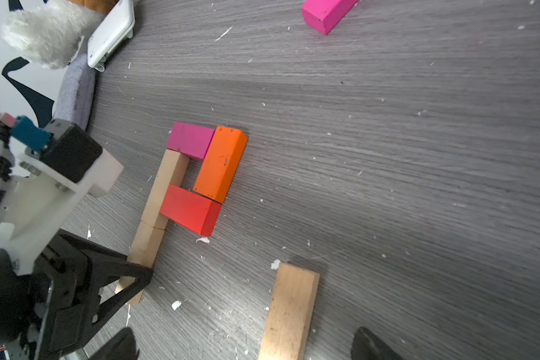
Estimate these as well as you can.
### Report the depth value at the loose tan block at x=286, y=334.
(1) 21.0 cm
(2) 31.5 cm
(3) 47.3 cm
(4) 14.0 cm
4

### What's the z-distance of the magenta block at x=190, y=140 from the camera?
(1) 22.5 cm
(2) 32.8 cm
1

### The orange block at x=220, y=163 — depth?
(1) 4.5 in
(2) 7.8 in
2

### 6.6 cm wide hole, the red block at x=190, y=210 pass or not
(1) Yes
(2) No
1

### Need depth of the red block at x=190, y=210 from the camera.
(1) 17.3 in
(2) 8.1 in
2

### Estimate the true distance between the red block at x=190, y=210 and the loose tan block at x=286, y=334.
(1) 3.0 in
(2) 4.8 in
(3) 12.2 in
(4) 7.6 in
2

